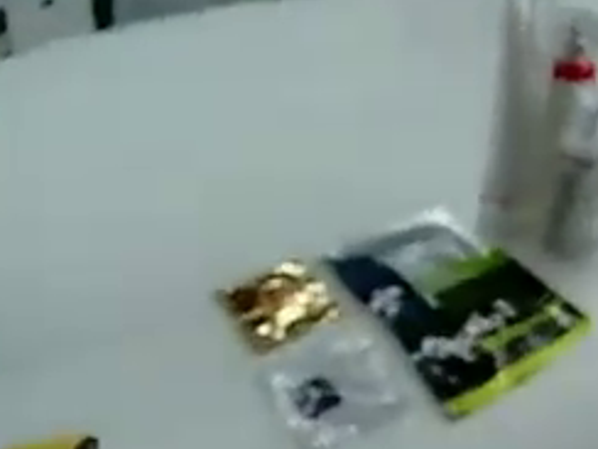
> is the gold foil packet at (285, 300) thinner than 30 mm across
No
> Report the depth value at the gold foil packet at (285, 300). Measure in mm. Just the number.
324
